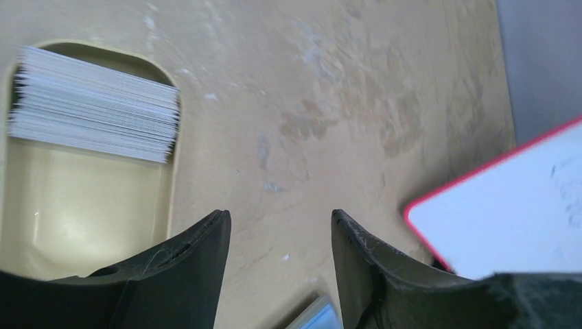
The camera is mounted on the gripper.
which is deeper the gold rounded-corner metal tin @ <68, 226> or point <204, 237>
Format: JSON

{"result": "gold rounded-corner metal tin @ <68, 226>"}

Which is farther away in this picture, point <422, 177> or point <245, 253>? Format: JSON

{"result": "point <422, 177>"}

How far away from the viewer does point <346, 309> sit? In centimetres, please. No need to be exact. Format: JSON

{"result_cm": 11}

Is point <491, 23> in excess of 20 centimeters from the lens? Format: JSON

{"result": true}

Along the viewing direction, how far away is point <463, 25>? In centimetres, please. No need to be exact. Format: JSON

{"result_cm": 42}

